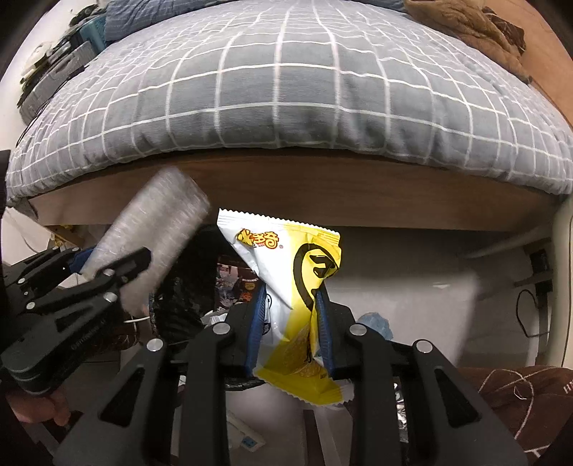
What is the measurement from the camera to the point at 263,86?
0.476 ft

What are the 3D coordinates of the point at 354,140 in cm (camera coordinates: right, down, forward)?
(5.4, -8.0, 17.3)

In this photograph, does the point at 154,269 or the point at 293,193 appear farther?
the point at 293,193

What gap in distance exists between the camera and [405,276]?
0.580 metres

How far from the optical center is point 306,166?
0.232 meters

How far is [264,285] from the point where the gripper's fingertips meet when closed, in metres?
0.033

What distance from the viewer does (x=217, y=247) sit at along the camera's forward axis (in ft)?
1.338

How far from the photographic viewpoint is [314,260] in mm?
112

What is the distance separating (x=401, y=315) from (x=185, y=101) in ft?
2.167

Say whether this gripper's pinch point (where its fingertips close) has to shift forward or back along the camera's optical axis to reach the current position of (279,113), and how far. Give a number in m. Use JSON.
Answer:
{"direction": "forward", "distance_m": 0.025}

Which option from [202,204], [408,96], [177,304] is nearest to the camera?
[408,96]

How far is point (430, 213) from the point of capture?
1.017ft

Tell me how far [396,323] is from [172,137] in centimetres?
64.5

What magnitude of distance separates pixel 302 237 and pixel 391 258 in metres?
0.568

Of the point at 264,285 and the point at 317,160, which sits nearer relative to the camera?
the point at 264,285

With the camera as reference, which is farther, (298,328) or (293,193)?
(293,193)

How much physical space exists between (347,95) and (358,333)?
16.8 centimetres

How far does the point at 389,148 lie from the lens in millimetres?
174

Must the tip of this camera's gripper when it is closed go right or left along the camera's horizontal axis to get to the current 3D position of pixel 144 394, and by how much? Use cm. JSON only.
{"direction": "left", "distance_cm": 4.3}

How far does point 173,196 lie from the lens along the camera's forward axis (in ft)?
0.594

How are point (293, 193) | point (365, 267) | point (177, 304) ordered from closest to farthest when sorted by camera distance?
point (293, 193)
point (177, 304)
point (365, 267)

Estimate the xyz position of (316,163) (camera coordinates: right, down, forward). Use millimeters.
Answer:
(26, -74, 226)

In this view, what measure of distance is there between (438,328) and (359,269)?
12.94 inches

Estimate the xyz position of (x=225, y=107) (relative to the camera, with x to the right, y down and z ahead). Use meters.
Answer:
(-0.054, -0.103, 0.153)

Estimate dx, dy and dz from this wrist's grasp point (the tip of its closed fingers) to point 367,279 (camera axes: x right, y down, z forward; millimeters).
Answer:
(211, 90, 453)

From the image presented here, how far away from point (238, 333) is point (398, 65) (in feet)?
0.802

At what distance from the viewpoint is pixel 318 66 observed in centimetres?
14.1
